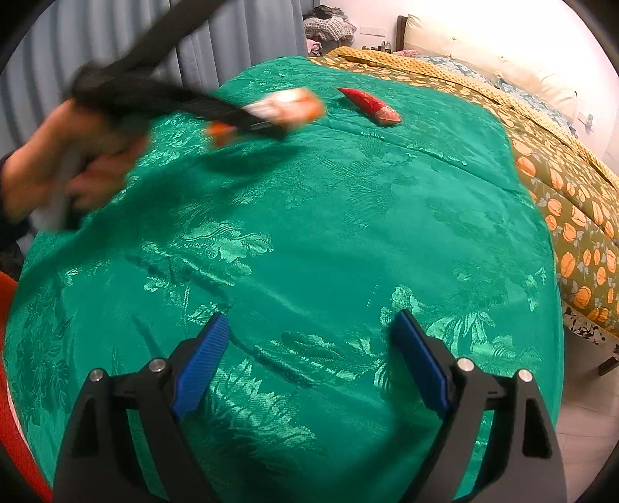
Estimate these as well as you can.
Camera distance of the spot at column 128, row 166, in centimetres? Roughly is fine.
13 centimetres

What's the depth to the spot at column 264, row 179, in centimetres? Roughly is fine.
20 centimetres

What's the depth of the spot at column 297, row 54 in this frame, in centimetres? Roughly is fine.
135 centimetres

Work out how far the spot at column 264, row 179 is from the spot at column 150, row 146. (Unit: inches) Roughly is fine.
10 inches

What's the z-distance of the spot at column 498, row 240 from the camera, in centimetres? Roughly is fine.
15 centimetres

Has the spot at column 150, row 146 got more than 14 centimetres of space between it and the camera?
yes

